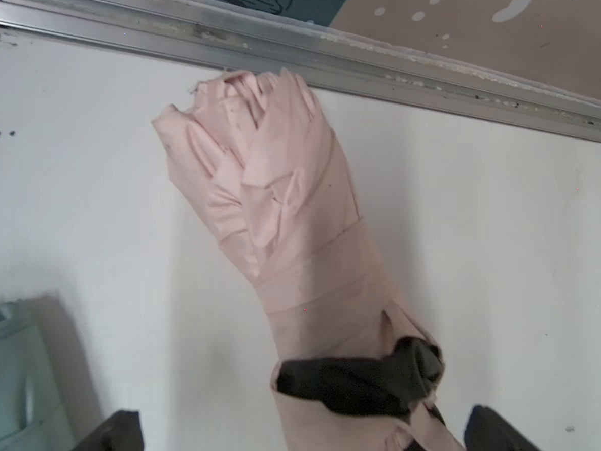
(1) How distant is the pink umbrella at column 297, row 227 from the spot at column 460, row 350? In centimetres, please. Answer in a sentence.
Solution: From the spot at column 460, row 350 to the pink umbrella at column 297, row 227 it is 15.6 centimeters.
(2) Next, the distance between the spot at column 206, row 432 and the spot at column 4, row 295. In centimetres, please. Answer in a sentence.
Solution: Between the spot at column 206, row 432 and the spot at column 4, row 295, the distance is 9.8 centimeters.
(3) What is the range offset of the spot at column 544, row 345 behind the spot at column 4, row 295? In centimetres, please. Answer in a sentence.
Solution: Compared with the spot at column 4, row 295, the spot at column 544, row 345 is farther from the lens by 10.4 centimeters.
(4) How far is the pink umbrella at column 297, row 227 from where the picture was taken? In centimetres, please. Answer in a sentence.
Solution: The pink umbrella at column 297, row 227 lies at roughly 11.4 centimeters from the camera.
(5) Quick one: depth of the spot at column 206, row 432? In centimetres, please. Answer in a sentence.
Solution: The spot at column 206, row 432 lies at roughly 15.5 centimeters from the camera.
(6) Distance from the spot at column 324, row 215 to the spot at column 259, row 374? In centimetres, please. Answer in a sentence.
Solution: Going straight from the spot at column 259, row 374 to the spot at column 324, row 215 covers 8.9 centimeters.
